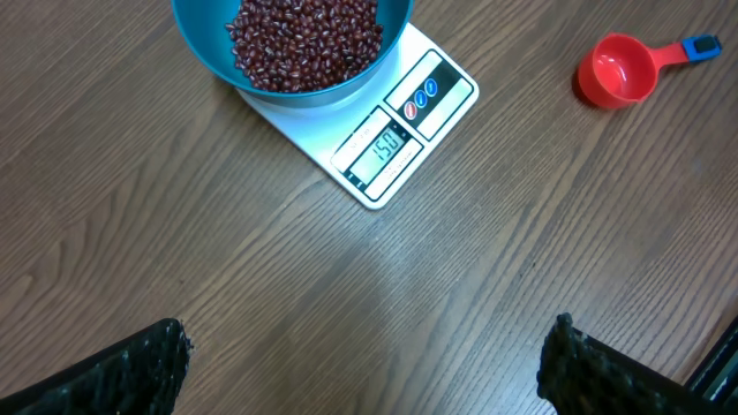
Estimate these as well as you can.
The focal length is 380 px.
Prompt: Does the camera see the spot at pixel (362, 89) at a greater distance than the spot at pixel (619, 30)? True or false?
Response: False.

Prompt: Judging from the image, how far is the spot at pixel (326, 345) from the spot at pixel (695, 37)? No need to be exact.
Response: 448 millimetres.

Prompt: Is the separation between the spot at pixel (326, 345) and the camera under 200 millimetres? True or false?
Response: False.

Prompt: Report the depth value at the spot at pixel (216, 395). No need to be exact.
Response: 317 millimetres.

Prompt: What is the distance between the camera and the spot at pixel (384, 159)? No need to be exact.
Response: 329 millimetres.

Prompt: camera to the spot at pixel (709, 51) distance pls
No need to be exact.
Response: 353 millimetres.

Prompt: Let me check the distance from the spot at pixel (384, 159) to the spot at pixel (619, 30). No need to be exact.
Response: 275 millimetres.

